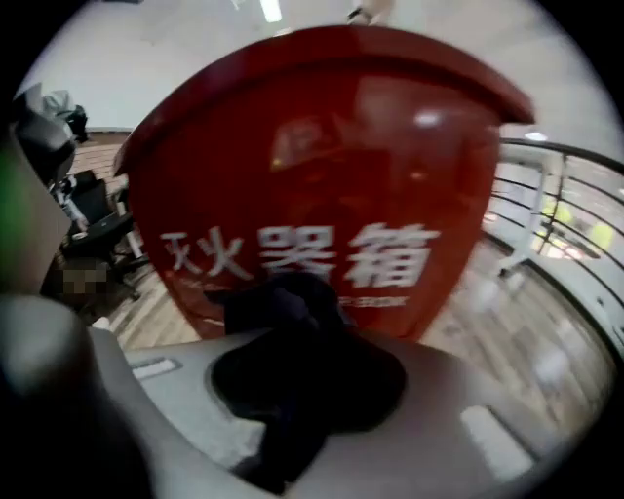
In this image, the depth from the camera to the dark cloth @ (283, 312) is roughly 4.2 inches.
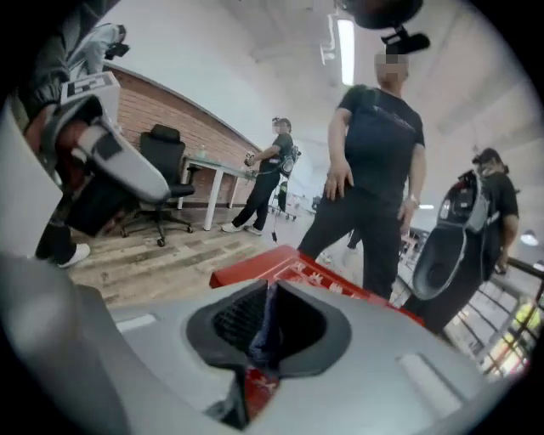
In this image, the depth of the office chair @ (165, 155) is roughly 41.3 inches.
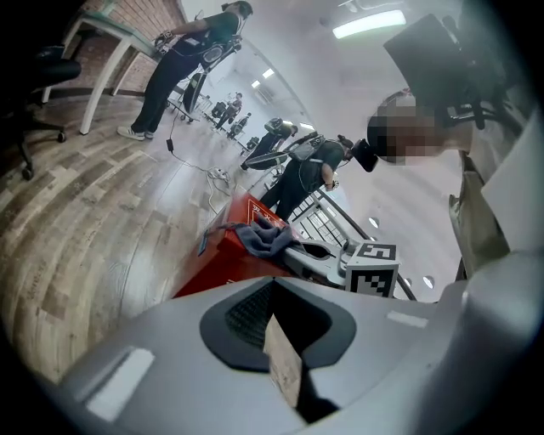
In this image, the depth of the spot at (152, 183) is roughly 27.8 inches.
